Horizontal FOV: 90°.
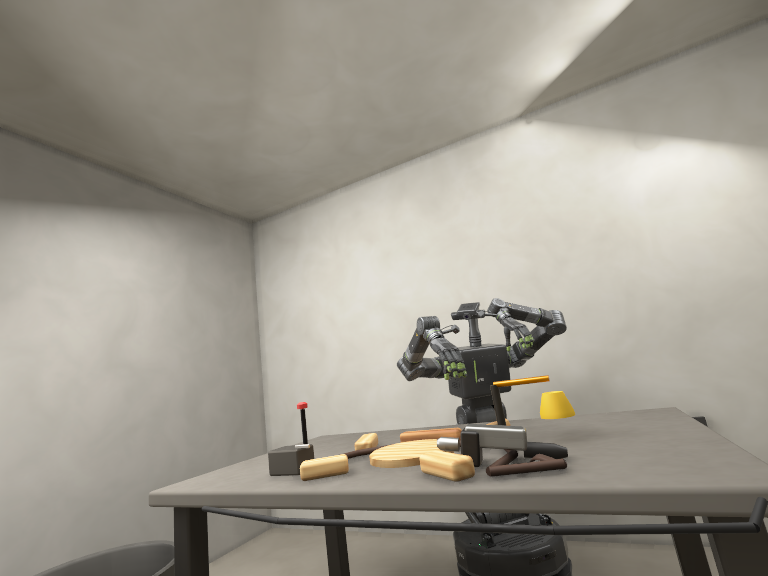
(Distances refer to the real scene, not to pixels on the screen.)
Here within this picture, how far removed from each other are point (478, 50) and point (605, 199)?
1160mm

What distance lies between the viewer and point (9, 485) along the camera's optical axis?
182.9 centimetres

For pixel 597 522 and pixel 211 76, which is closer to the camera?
pixel 211 76

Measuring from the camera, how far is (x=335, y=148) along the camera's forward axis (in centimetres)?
273.7

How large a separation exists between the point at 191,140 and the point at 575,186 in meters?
2.45

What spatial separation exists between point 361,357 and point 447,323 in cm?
73.4

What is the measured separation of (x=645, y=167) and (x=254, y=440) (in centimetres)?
338.7

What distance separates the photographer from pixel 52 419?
79.88 inches

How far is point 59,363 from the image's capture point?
2.11 m

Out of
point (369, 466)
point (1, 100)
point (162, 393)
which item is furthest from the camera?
point (162, 393)

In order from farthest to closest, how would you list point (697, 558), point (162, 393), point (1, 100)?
1. point (162, 393)
2. point (1, 100)
3. point (697, 558)

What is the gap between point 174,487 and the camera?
52.54 inches

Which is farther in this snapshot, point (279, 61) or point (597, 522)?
point (597, 522)

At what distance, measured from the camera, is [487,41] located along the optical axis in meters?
2.02

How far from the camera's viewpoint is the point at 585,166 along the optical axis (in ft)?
8.01

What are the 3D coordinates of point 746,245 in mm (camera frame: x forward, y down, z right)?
(2029, -224, 1906)

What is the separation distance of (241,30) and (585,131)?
6.806 ft

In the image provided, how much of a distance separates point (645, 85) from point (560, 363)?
1.77 meters

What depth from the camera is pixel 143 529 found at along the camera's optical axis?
7.520 ft

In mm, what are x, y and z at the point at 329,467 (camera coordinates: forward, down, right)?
(1154, 537, -163)

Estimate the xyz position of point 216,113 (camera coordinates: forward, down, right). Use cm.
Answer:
(224.4, -101.5, -97.4)

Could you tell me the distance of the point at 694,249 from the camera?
6.978 feet

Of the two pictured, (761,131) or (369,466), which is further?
(761,131)
